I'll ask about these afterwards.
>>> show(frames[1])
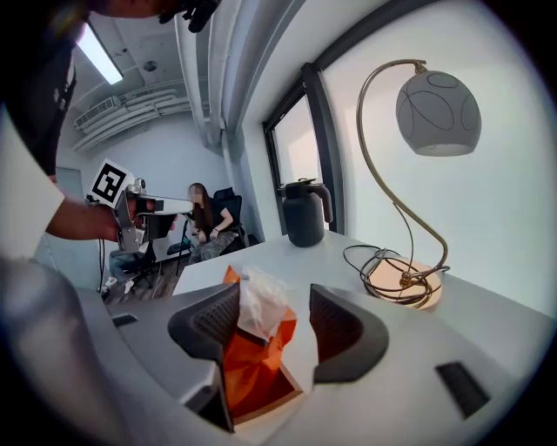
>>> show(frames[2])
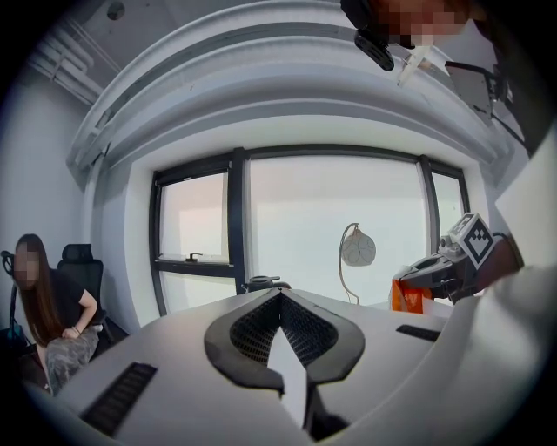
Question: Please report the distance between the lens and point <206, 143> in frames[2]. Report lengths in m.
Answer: 0.77 meters.

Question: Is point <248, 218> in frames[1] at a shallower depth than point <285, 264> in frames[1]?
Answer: No.

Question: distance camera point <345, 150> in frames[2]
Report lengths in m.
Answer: 0.88 meters.

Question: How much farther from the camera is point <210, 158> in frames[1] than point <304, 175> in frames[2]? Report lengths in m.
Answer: 1.17 meters.

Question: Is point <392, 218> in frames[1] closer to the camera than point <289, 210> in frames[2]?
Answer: Yes.

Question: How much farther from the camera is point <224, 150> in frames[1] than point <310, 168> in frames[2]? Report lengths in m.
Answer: 0.86 meters.

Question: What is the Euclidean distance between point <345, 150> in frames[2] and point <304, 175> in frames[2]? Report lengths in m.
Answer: 0.39 meters.

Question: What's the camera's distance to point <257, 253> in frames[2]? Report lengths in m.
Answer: 0.95 meters.

